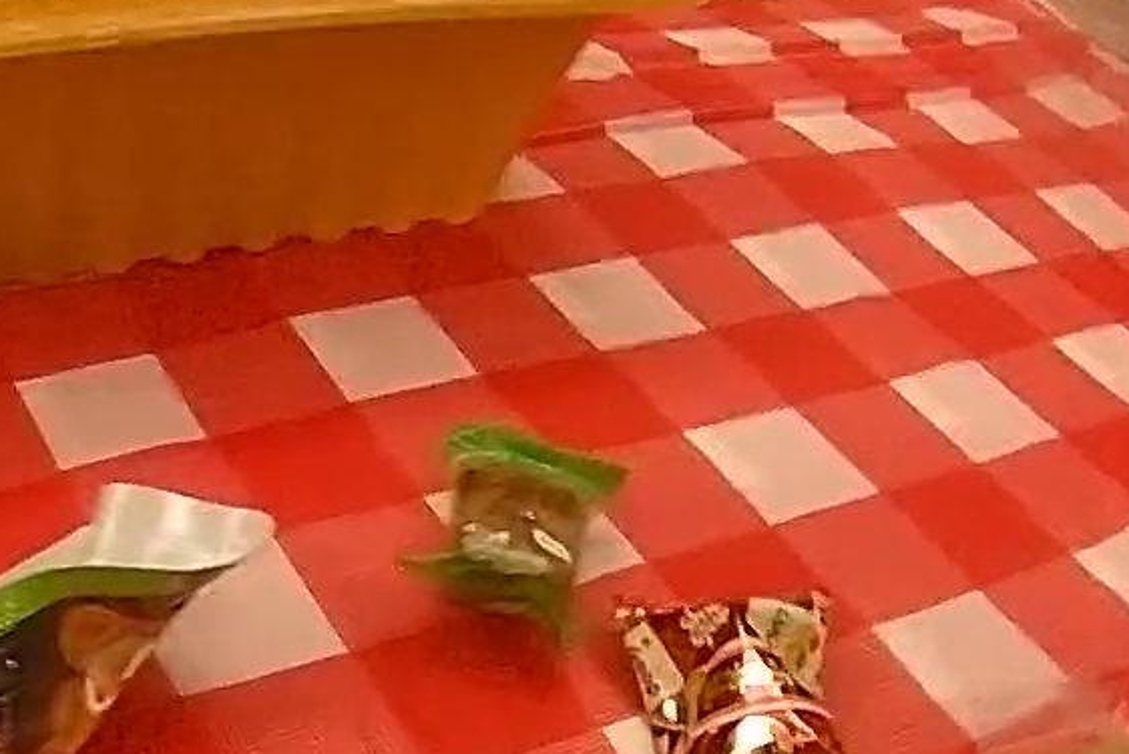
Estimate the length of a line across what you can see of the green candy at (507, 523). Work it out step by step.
Real span ≈ 2.4 cm
Edge pixels: (439, 500), (582, 549)
Span in the image = sqrt((582 - 439)^2 + (549 - 500)^2) = 151 px
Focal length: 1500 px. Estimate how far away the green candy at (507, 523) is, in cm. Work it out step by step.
Depth = focal length * real span / span in the image = 1500 * 2.4 / 151 = 23.8 cm
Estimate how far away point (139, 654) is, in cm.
21.1
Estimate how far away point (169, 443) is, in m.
0.27
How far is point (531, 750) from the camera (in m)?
0.22
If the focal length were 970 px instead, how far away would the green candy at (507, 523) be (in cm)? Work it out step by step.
Depth = focal length * real span / span in the image = 970 * 2.4 / 151 = 15.4 cm
